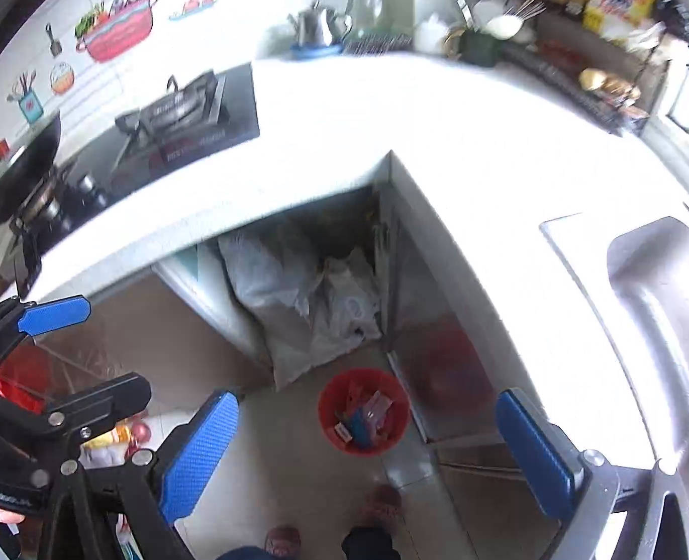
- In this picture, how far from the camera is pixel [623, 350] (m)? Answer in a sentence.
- The camera is separated from pixel [623, 350] by 0.161 m.
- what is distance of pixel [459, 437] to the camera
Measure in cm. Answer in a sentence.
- Pixel [459, 437] lies at roughly 46.0 cm from the camera.
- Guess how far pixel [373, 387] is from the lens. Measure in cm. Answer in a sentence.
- Looking through the camera, pixel [373, 387] is about 80.2 cm away.
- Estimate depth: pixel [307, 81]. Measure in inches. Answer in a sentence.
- Relative to the camera, pixel [307, 81] sits at a depth of 17.4 in.
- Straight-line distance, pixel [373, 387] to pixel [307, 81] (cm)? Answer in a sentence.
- A string stretched from pixel [373, 387] to pixel [307, 81] would measure 74.2 cm.
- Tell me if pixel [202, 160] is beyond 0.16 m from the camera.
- yes
